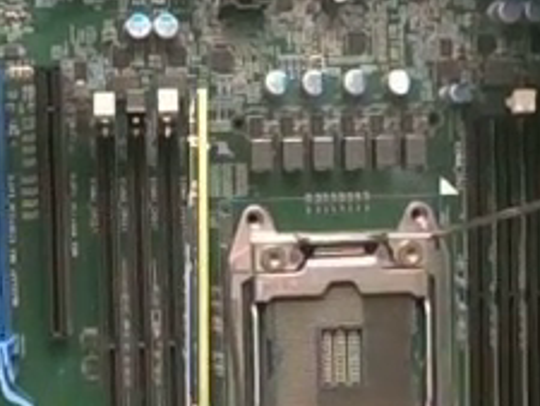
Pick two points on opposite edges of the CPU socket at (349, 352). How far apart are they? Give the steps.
True size ≈ 7.6 cm
Edges: (229, 356), (450, 350)
Apparent size = sqrt((450 - 229)^2 + (356 - 350)^2) = 221 px
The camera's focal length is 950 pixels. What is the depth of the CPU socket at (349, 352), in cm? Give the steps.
Depth = focal length * true size / apparent size = 950 * 7.6 / 221 = 32.7 cm
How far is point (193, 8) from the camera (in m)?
0.318
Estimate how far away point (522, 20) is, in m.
0.320
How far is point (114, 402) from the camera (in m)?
0.317
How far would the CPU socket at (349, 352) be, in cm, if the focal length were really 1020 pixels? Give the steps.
Depth = focal length * true size / apparent size = 1020 * 7.6 / 221 = 35.1 cm
